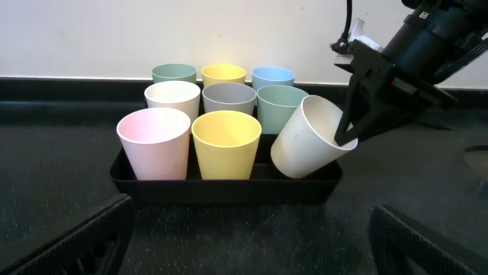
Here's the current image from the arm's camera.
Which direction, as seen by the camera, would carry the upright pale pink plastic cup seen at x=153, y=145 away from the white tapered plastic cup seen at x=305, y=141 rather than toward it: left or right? left
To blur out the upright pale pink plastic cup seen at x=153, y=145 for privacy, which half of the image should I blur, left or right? left
